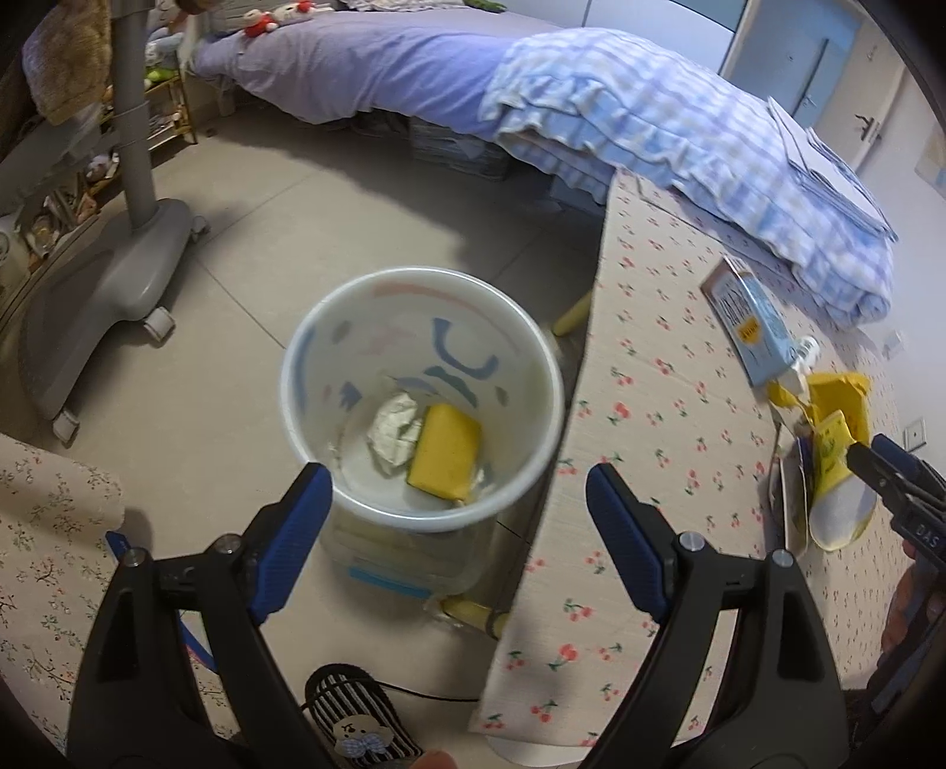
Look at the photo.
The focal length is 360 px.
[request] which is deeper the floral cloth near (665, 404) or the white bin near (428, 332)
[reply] the white bin
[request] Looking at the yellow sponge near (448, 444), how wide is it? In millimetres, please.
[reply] 62 millimetres
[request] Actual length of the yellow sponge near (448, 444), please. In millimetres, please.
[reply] 88 millimetres
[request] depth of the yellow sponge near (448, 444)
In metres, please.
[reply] 0.350 metres
